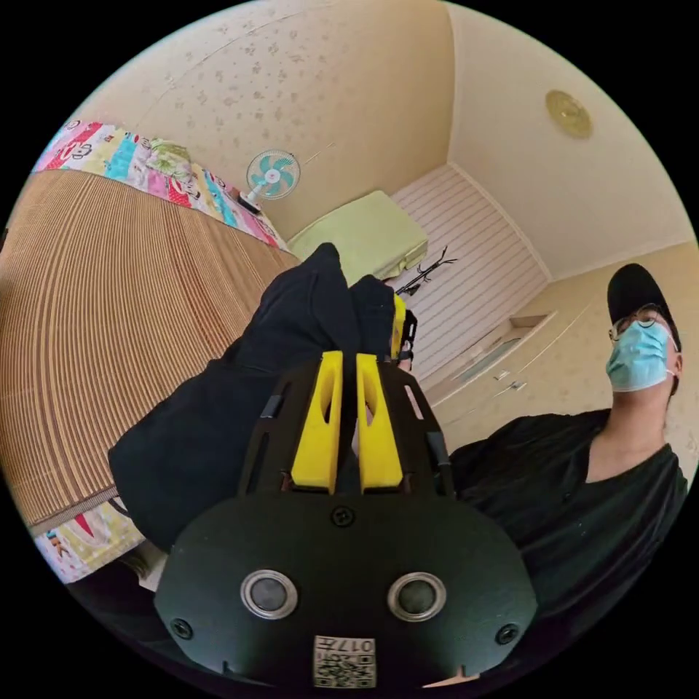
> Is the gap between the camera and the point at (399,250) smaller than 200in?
yep
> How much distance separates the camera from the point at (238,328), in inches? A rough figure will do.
approximately 20in
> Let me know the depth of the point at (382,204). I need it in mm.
approximately 2244mm
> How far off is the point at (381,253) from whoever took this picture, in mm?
approximately 2285mm
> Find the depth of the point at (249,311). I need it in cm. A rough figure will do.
approximately 59cm
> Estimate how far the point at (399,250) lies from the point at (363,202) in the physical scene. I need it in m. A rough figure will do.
approximately 0.82m
